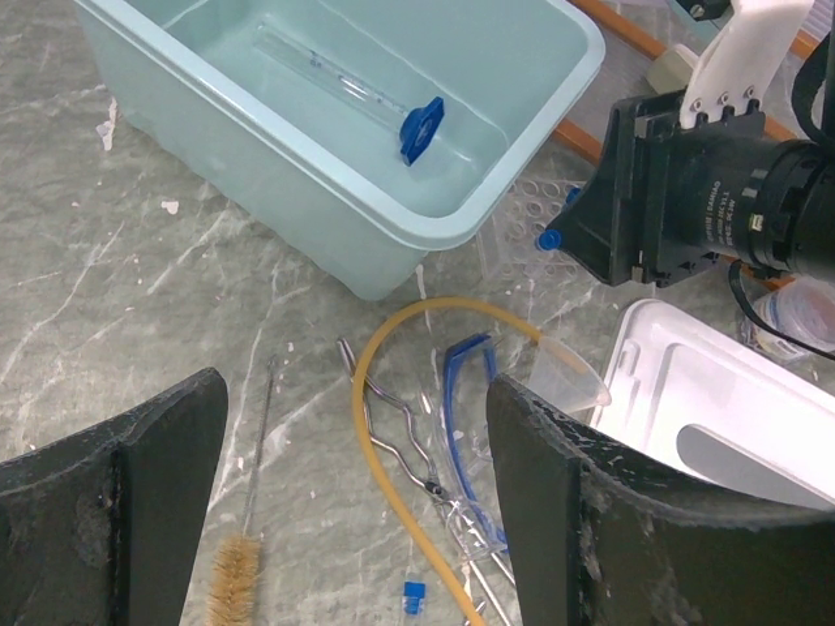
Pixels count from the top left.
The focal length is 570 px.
In pixel coordinates where y counts downward from the top row, which of the amber rubber tubing at (439, 303) or the blue cap at (423, 118) has the smaller y value? -> the blue cap
Tap the amber rubber tubing at (439, 303) on its left side, camera view. Does the amber rubber tubing at (439, 303) end up farther or closer, relative to the brush at (231, 596)? -> farther
A lid slides in horizontally and hides the blue cap at (423, 118) only after hiding the brush at (231, 596). From which side of the image does it enter: right or left? -> left
